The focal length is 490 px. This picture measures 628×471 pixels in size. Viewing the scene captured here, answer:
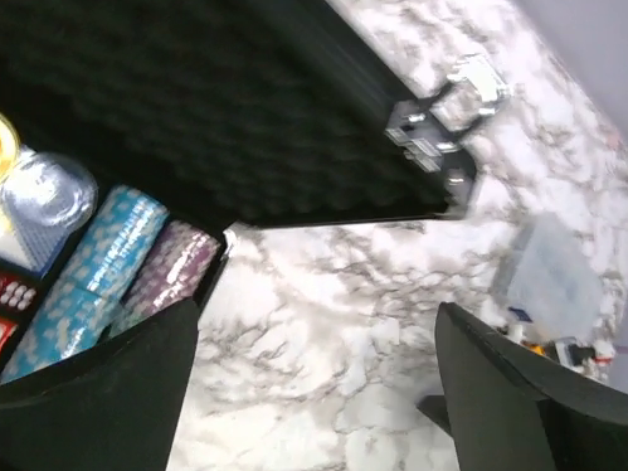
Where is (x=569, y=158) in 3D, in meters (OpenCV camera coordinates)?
(0.384, -0.116, 0.724)

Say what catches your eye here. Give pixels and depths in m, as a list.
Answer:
- case [246,95]: 0.214 m

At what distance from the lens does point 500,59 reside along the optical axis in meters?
0.618

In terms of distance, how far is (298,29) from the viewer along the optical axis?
0.161 metres

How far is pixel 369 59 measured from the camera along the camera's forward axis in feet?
0.572

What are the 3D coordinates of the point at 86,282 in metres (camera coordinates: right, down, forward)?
(-0.141, 0.029, 0.309)

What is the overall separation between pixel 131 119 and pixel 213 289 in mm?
138

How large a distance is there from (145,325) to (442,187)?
13.3 cm

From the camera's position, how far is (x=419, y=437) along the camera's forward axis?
1.824 ft

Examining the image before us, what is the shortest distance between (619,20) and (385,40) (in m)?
0.332

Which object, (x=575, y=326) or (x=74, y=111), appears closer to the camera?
(x=74, y=111)

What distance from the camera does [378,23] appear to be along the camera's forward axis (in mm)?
499

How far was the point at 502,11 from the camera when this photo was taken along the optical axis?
2.025 feet

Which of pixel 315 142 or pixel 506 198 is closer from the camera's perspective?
pixel 315 142

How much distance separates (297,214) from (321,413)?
0.799ft

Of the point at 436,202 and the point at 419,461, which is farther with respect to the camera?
the point at 419,461

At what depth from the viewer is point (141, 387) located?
10.7 centimetres

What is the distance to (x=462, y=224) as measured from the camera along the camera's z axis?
23.04 inches
